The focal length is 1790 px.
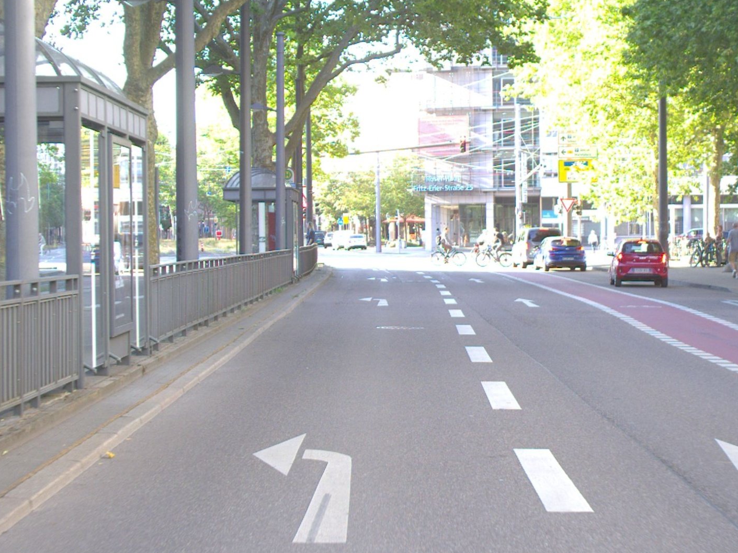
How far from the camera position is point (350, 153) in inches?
2993

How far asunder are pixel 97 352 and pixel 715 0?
113ft

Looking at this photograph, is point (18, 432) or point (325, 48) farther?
point (325, 48)

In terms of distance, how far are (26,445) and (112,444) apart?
1.18m

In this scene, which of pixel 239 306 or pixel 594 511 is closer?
pixel 594 511

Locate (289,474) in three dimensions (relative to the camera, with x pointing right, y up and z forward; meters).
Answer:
(-0.52, -1.28, 11.72)

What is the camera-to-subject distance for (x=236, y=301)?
27776mm

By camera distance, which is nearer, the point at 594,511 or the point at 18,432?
the point at 594,511

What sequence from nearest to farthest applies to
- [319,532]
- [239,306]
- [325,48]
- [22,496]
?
[319,532]
[22,496]
[239,306]
[325,48]

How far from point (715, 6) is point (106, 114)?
33.2m

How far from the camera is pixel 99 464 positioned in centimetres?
1155

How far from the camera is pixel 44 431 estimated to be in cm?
1234

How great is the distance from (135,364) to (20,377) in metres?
4.33

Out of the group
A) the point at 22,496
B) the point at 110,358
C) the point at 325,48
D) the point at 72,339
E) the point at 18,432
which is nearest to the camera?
the point at 22,496

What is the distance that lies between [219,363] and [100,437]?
7551 mm

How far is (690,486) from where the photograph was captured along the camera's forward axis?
37.4 ft

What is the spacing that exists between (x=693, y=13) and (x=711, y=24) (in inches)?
28.9

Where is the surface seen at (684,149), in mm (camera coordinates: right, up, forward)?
(13949, 5598, 78932)

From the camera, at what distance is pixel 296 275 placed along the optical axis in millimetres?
43390

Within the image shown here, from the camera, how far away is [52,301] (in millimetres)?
13313

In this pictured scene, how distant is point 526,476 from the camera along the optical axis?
11873 millimetres

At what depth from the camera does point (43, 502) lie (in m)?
9.96

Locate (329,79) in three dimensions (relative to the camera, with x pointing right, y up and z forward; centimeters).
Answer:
(-147, 727, 6642)
